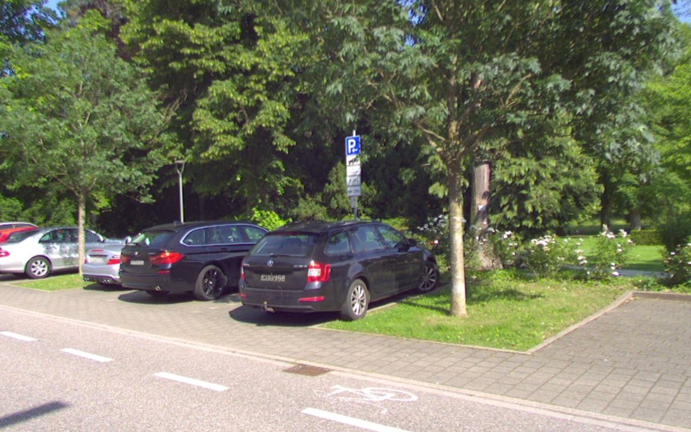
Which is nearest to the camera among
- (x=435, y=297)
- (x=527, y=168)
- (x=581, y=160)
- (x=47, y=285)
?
(x=435, y=297)

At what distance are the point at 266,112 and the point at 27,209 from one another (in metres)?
15.7

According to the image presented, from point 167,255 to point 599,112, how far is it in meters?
7.32

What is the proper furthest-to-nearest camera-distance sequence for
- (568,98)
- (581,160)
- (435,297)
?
1. (581,160)
2. (435,297)
3. (568,98)

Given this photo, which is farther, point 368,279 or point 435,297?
point 435,297

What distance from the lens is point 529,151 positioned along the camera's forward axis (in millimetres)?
8296

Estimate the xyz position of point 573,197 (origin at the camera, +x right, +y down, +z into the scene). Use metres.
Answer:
(7.89, -0.61, 21.41)

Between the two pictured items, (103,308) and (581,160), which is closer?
(103,308)

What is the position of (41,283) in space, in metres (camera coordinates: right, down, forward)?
(-8.08, 1.76, 15.43)

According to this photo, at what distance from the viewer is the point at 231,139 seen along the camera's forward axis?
22.3 m

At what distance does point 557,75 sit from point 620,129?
1041mm

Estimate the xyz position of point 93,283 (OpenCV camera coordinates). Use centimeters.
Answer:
(-576, 149, 1332)

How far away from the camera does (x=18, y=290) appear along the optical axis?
14.7m

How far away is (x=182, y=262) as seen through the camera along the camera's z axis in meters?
10.8

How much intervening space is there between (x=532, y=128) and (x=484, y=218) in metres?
12.5

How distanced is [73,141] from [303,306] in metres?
9.21

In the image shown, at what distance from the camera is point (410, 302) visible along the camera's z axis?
10.2 metres

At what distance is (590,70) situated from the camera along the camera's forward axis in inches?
283

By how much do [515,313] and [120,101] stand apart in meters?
11.4

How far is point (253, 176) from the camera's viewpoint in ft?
86.6

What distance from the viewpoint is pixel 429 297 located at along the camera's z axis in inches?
419

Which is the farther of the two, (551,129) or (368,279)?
(368,279)

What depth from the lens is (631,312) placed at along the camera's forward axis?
8.59 metres
